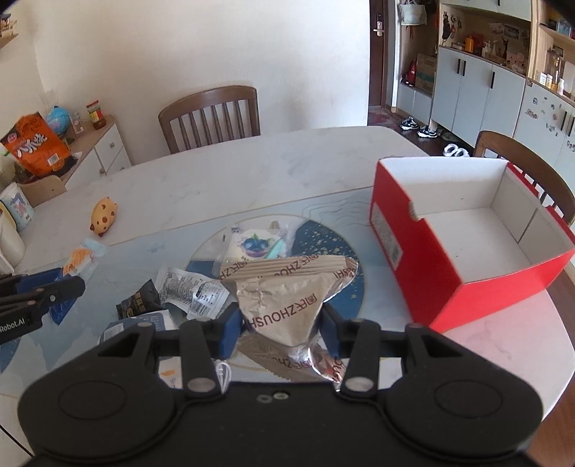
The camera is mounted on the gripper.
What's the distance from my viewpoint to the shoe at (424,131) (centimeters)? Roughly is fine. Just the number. 222
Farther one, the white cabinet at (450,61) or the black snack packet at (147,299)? white cabinet
